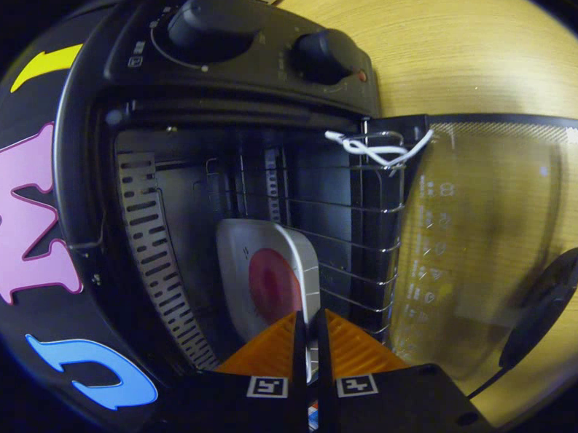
Q: What's the camera depth reading for the surface at 505,223, in m?
A: 0.108
Q: Depth of the surface at 458,267 from the viewer, in m?
A: 0.134
Q: What's the spatial distance between the surface at 505,223 and the surface at 439,149, in m?
A: 0.078
Q: In this picture, how far from the camera is the surface at 439,149, in m?
A: 0.132
Q: is the surface at 479,154 further away than 0.2 meters from cam
A: No.
Q: does the camera sit more than 0.08 meters from the surface at 460,70
A: Yes.
Q: How far away does the surface at 472,180 sit from the point where this was shot, in m?
A: 0.121
